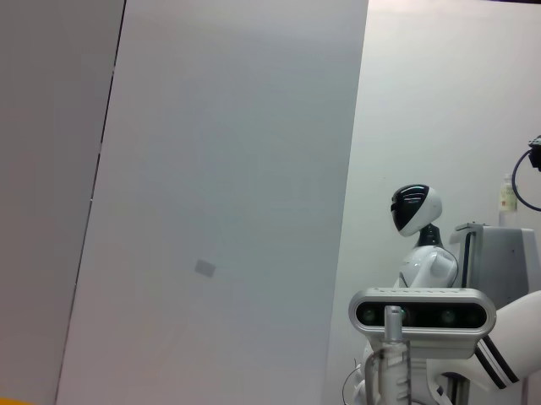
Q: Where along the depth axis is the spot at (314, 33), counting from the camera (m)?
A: Looking through the camera, the spot at (314, 33) is about 0.821 meters away.
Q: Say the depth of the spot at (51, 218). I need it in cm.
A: The camera sees the spot at (51, 218) at a depth of 72.6 centimeters.
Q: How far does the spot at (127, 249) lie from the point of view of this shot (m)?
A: The estimated depth of the spot at (127, 249) from the camera is 0.816 meters.
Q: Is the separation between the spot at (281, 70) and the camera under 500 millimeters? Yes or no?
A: no
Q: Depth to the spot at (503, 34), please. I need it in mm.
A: The camera is separated from the spot at (503, 34) by 2697 millimeters.
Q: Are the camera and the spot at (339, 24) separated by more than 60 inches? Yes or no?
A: no
